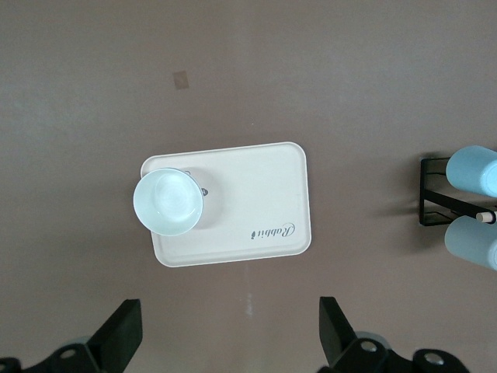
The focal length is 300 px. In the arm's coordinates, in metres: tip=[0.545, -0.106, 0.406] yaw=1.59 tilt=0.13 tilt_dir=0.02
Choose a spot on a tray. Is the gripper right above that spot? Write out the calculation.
Tray: pixel (256, 202)
Going straight down, the gripper lands at: (245, 175)
Error right in the picture ~ 0.021 m
Error up in the picture ~ -0.052 m
Picture right, in the arm's axes = (cos(yaw), sin(yaw)) = (cos(1.59), sin(1.59)) = (-0.019, 1.000)
Picture up, in the arm's axes = (-sin(yaw), cos(yaw)) = (-1.000, -0.019)
Move = error right * picture right + error up * picture up = 0.021 * (-0.019, 1.000) + (-0.052) * (-1.000, -0.019) = (0.052, 0.022) m
New position = tip + move = (0.545, -0.106) + (0.052, 0.022) = (0.597, -0.084) m
Distance to move = sqrt(0.052**2 + 0.022**2) = 0.056 m
Lined up (within 0.02 m)? 0.056 >= 0.02, so no
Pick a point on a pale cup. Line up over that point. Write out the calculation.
Pale cup: pixel (168, 202)
Going straight down, the gripper lands at: (245, 175)
Error right in the picture ~ -0.141 m
Error up in the picture ~ -0.043 m
Picture right, in the arm's axes = (cos(yaw), sin(yaw)) = (cos(1.59), sin(1.59)) = (-0.019, 1.000)
Picture up, in the arm's axes = (-sin(yaw), cos(yaw)) = (-1.000, -0.019)
Move = error right * picture right + error up * picture up = -0.141 * (-0.019, 1.000) + (-0.043) * (-1.000, -0.019) = (0.046, -0.140) m
New position = tip + move = (0.545, -0.106) + (0.046, -0.140) = (0.591, -0.246) m
Distance to move = sqrt(0.046**2 + (-0.140)**2) = 0.147 m
Lined up before the move (within 0.02 m)? 0.147 >= 0.02, so no
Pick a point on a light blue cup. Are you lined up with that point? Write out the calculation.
Light blue cup: pixel (474, 168)
Going straight down, the gripper lands at: (245, 175)
Error right in the picture ~ 0.336 m
Error up in the picture ~ 0.026 m
Picture right, in the arm's axes = (cos(yaw), sin(yaw)) = (cos(1.59), sin(1.59)) = (-0.019, 1.000)
Picture up, in the arm's axes = (-sin(yaw), cos(yaw)) = (-1.000, -0.019)
Move = error right * picture right + error up * picture up = 0.336 * (-0.019, 1.000) + 0.026 * (-1.000, -0.019) = (-0.032, 0.336) m
New position = tip + move = (0.545, -0.106) + (-0.032, 0.336) = (0.513, 0.230) m
Distance to move = sqrt((-0.032)**2 + 0.336**2) = 0.338 m
Lined up (within 0.02 m)? 0.338 >= 0.02, so no
